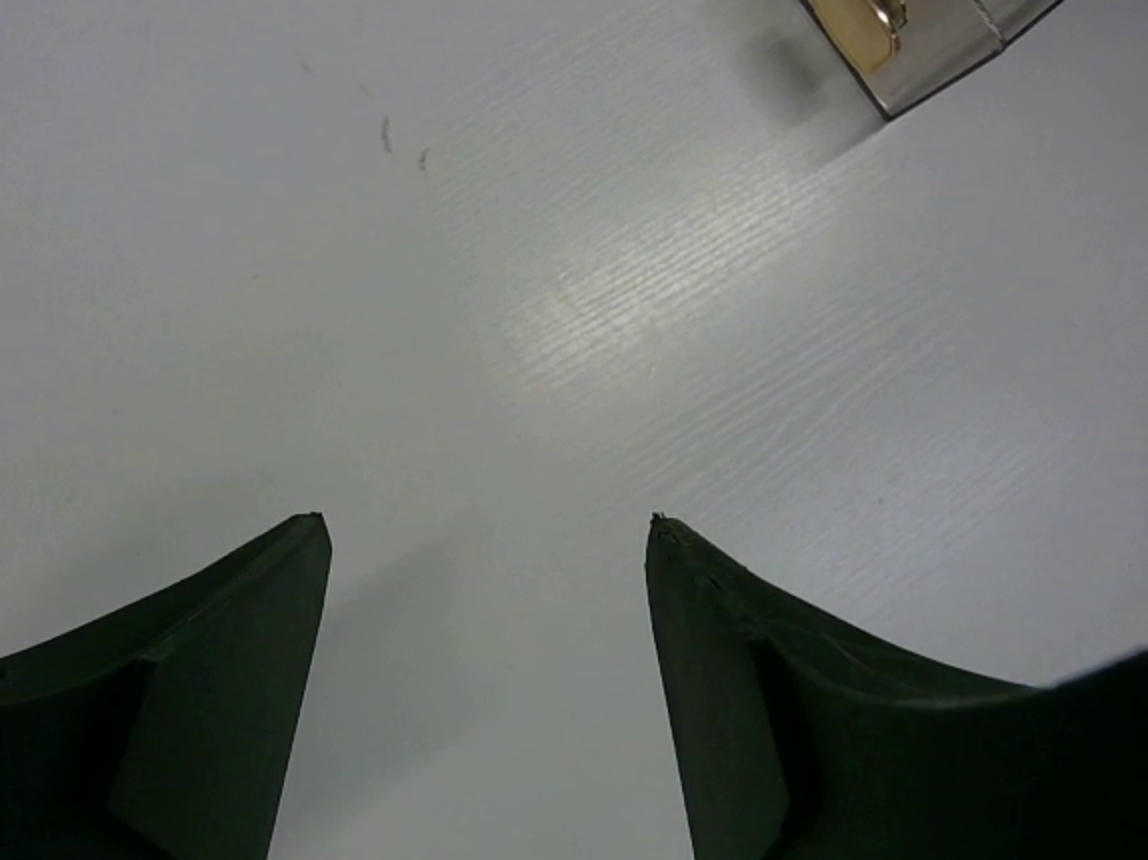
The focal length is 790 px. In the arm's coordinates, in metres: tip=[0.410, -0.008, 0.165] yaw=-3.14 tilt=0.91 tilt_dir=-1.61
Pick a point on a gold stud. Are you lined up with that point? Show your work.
Gold stud: pixel (859, 7)
Spot straight below the gripper: (473, 499)
Offset right in the picture ≈ 0.136 m
Offset up in the picture ≈ 0.174 m
Picture right, in the arm's axes = (cos(yaw), sin(yaw)) = (cos(-3.14), sin(-3.14)) = (-1.000, -0.002)
Picture up, in the arm's axes = (-sin(yaw), cos(yaw)) = (0.002, -1.000)
Move = offset right × picture right + offset up × picture up = 0.136 × (-1.000, -0.002) + 0.174 × (0.002, -1.000) = (-0.136, -0.174) m
New position = tip + move = (0.410, -0.008) + (-0.136, -0.174) = (0.274, -0.182) m
Distance to move = √((-0.136)² + (-0.174)²) = 0.221 m
Lined up (within 0.02 m)? 0.221 ≥ 0.02, so no
